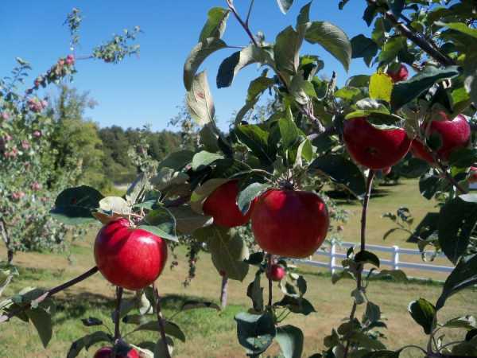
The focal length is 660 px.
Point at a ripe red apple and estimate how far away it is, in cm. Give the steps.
Location: (289, 223)
Edge pixels: (251, 219), (327, 226)
Span in pixels = √((327 - 251)² + (226 - 219)²) = 76 px
True span ≈ 8.3 cm
Depth = focal length × true span / span in pixels = 660 × 8.3 / 76 = 72.1 cm
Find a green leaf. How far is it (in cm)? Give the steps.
Location: (420, 84)
Edge pixels: (391, 100), (457, 66)
Span in pixels = √((457 - 391)² + (100 - 66)²) = 74 px
True span ≈ 7.5 cm
Depth = focal length × true span / span in pixels = 660 × 7.5 / 74 = 66.9 cm
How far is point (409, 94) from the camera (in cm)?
66.9
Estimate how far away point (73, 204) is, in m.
0.723
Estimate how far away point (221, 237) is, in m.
0.762
